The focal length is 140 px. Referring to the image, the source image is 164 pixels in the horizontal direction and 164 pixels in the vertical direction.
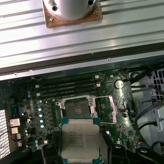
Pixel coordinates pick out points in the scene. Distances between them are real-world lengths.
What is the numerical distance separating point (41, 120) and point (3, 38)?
9.85 inches

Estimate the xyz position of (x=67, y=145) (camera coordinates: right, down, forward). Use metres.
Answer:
(-0.017, 0.073, 0.153)

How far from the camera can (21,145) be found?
0.31 meters

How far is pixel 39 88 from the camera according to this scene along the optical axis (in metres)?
0.33

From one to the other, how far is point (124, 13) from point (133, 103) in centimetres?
24.7

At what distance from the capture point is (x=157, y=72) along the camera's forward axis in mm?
340

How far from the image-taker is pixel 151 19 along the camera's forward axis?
38.3 cm

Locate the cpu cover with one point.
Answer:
(112, 109)

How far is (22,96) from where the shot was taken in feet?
1.10

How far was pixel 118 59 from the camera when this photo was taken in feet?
0.66

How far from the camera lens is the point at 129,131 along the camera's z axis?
342 mm

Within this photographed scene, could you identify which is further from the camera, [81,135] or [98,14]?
[98,14]

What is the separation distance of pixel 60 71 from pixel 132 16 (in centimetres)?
29.9

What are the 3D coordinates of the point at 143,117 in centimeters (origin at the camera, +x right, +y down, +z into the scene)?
(16.0, 9.3, 36.1)

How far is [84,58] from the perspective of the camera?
0.650 ft

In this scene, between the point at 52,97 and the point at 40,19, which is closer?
the point at 52,97

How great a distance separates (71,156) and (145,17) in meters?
0.40

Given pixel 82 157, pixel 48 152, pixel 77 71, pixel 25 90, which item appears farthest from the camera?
pixel 25 90
